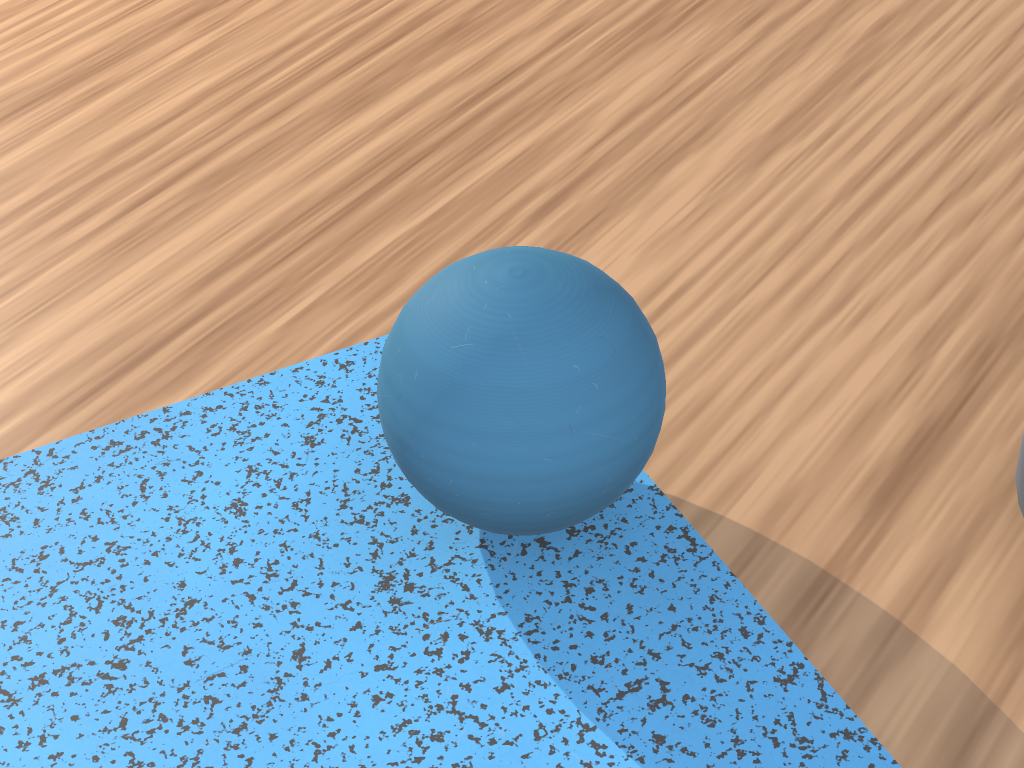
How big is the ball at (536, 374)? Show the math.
Actual size ≈ 5.5 cm
Opposite edges: (419, 492), (623, 289)
Size in the image = √((623 − 419)² + (492 − 289)²) = 288 px
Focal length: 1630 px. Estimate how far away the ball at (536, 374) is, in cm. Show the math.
Distance from the camera = focal length × actual size ÷ size in the image = 1630 × 5.5 ÷ 288 = 31.1 cm
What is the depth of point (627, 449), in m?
0.304
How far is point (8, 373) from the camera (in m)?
0.380
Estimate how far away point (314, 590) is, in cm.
32.0
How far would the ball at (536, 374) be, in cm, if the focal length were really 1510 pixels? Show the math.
Distance from the camera = focal length × actual size ÷ size in the image = 1510 × 5.5 ÷ 288 = 28.8 cm
